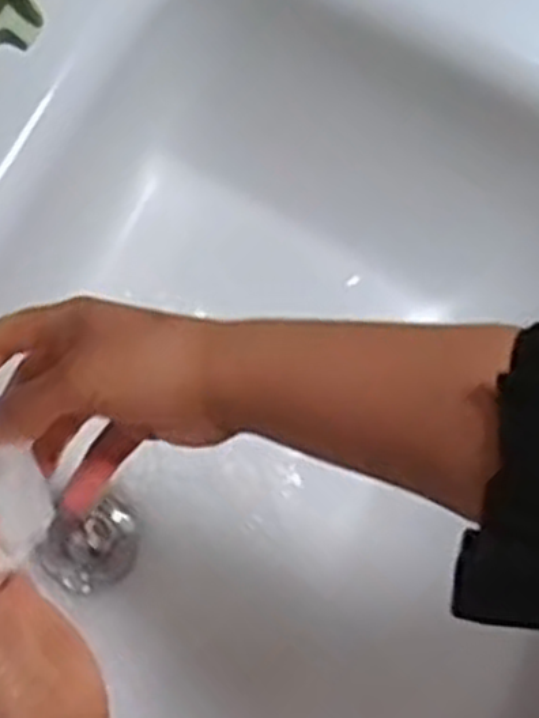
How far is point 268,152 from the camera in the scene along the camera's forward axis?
0.64 meters

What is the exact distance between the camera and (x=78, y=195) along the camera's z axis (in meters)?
0.64

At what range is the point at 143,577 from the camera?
2.073 feet

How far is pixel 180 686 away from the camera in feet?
2.03

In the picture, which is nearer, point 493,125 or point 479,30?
point 493,125

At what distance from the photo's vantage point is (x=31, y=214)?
2.079 ft

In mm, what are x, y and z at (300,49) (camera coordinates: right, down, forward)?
(17, -175, 595)

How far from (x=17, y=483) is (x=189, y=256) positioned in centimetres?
25.6

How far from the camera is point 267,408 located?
0.42 metres

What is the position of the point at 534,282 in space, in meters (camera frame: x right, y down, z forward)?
(0.157, -0.047, 0.656)

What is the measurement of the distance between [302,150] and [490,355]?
0.943 feet

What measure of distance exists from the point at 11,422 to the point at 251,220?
26.6cm

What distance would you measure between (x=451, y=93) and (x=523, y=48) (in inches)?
10.08

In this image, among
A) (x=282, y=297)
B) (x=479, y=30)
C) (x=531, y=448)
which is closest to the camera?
(x=531, y=448)

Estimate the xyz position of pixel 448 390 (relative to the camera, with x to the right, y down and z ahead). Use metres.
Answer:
(0.062, 0.011, 0.386)

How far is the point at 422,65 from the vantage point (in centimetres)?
59.1

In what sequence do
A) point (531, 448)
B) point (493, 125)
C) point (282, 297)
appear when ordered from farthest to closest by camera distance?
point (282, 297), point (493, 125), point (531, 448)

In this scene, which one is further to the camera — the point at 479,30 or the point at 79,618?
the point at 479,30

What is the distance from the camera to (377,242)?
66.6 centimetres

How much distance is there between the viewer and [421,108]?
0.61 m

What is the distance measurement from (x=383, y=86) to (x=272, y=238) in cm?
12.0

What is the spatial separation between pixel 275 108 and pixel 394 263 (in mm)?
125
